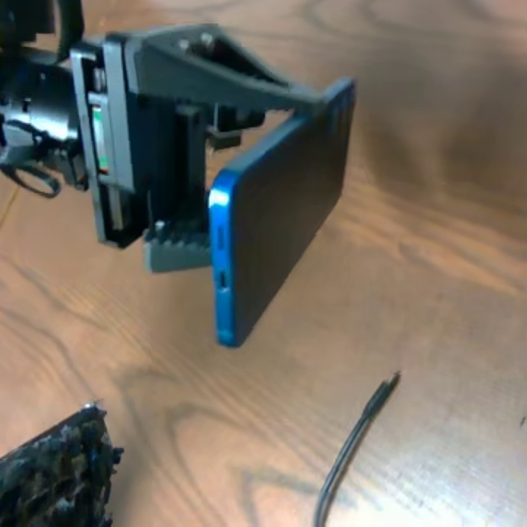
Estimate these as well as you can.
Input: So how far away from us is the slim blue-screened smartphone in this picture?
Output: 180 millimetres
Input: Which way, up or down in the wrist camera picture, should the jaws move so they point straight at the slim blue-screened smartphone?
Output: Up
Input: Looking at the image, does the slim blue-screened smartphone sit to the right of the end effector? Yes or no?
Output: No
